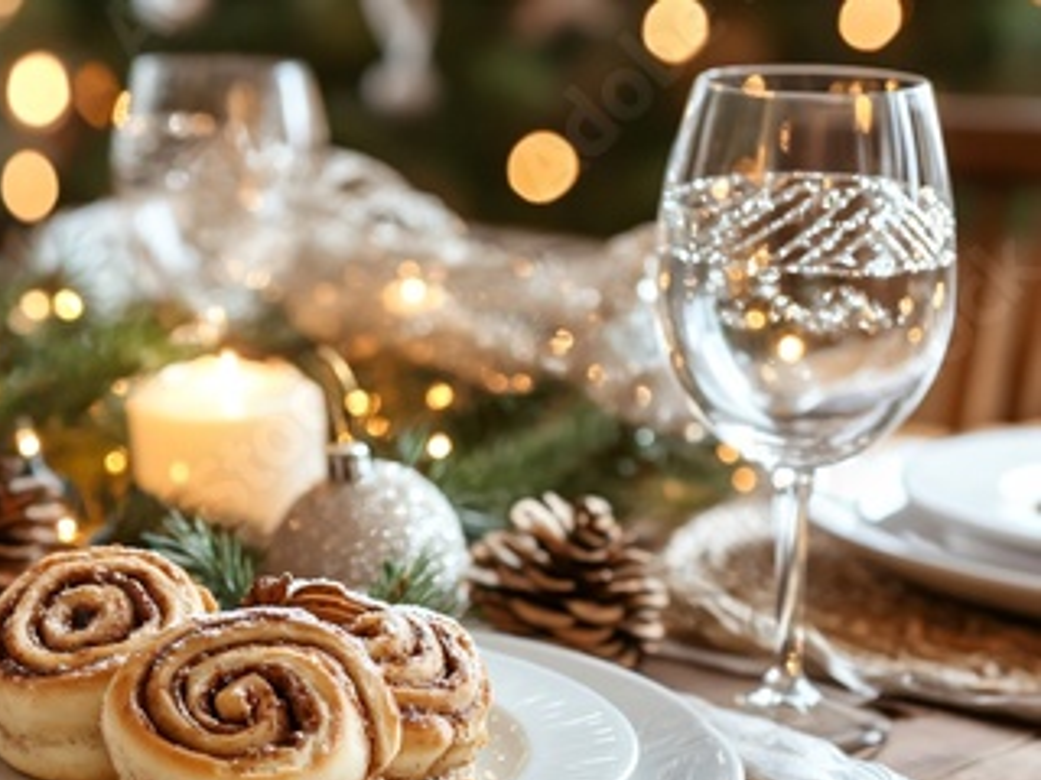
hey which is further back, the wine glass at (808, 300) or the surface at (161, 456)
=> the surface at (161, 456)
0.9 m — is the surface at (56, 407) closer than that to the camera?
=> no
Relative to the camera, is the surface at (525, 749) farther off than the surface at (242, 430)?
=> no
